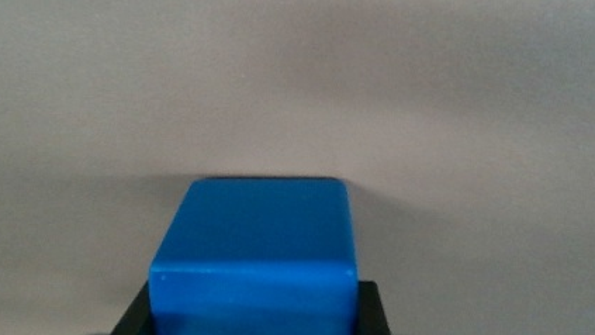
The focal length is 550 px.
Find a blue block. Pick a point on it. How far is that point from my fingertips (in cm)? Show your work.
Where the fingertips would meet: at (264, 311), depth ≈ 16.4 cm
Blue block: at (255, 279), depth ≈ 13.1 cm
Ahead = object depth - fingertip depth = 13.1 - 16.4 = -3.3 cm
Right of the fingertips ≈ 0.0 cm
Down from the fingertips ≈ -2.0 cm
Total distance = √(ahead² + right² + down²) = √((-3.3)² + 0.0² + (-2.0)²) = 3.9 cm
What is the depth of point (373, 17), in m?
0.161
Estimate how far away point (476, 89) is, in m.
0.166
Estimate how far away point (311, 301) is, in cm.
13.2
